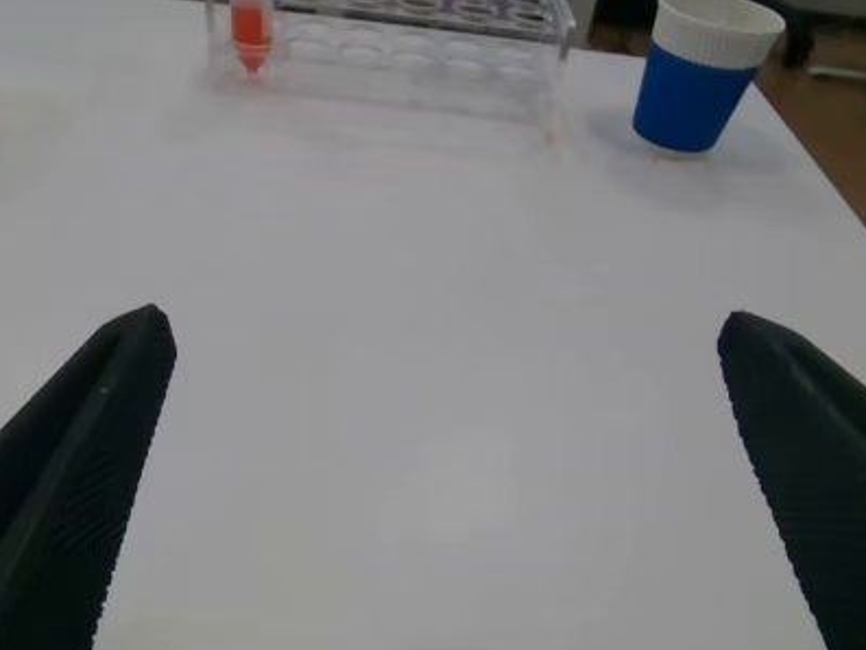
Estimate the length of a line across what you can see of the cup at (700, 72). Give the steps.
Real size ≈ 6.3 cm
Edge pixels: (648, 61), (748, 83)
Apparent size = √((748 − 648)² + (83 − 61)²) = 102 px
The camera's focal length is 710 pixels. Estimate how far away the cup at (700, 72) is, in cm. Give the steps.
Distance from the camera = focal length × real size / apparent size = 710 × 6.3 / 102 = 43.9 cm
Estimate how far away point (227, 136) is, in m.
0.455
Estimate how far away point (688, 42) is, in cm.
43.3
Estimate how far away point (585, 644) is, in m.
0.236
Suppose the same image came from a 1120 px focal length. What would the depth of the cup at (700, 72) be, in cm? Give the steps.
Distance from the camera = focal length × real size / apparent size = 1120 × 6.3 / 102 = 69.2 cm
